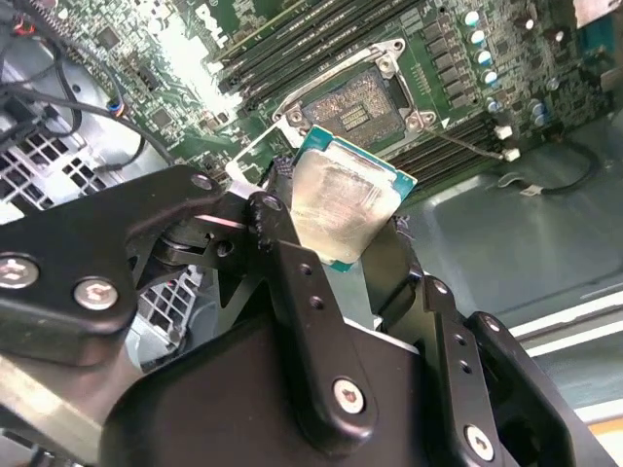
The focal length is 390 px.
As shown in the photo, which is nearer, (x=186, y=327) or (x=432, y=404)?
(x=432, y=404)

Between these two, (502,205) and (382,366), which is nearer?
(382,366)

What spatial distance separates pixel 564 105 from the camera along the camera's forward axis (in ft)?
0.89

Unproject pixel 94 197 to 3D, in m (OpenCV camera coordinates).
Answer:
(-0.044, -0.007, 0.079)

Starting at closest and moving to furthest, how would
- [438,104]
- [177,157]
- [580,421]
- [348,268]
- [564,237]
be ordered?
[580,421]
[348,268]
[564,237]
[438,104]
[177,157]

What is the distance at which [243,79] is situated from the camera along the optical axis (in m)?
0.26

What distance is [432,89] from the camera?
0.27 meters

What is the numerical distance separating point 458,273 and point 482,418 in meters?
0.19

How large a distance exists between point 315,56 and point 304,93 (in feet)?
0.08

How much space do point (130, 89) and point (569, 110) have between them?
313 mm

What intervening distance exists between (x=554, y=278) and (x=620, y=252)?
0.03 m

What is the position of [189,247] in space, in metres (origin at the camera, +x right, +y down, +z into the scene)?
(-0.032, 0.004, 0.103)

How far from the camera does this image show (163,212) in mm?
87

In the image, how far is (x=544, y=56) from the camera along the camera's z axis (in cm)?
25.3

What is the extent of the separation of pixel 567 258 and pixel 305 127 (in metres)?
0.19

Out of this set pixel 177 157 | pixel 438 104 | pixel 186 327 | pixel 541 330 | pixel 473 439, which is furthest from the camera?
pixel 186 327

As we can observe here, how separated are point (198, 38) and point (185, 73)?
25mm

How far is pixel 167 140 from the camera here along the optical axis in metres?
0.29

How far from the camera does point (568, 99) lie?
0.27 m

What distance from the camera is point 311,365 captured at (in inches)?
2.52

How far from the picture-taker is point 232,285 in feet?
0.36

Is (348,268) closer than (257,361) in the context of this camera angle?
No

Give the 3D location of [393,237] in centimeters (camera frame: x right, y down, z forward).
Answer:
(3.1, 0.2, 14.3)
